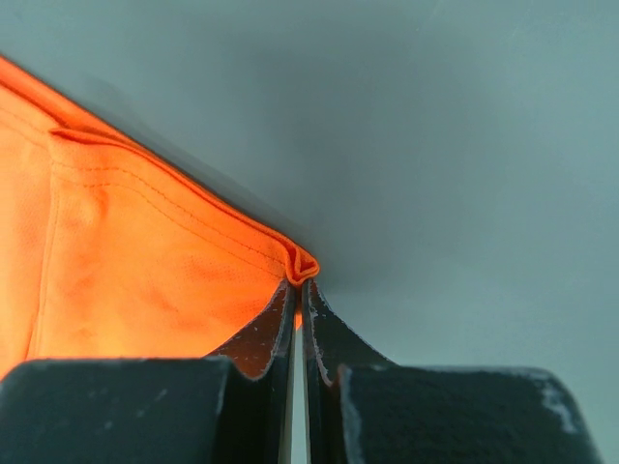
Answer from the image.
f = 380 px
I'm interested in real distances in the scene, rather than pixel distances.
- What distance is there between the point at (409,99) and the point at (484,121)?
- ~0.9in
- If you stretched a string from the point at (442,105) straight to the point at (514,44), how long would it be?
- I get 1.0in.
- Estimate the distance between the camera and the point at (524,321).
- It's about 5.4in away.
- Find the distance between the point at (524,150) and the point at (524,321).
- I get 2.4in.
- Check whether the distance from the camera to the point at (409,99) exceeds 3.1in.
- Yes
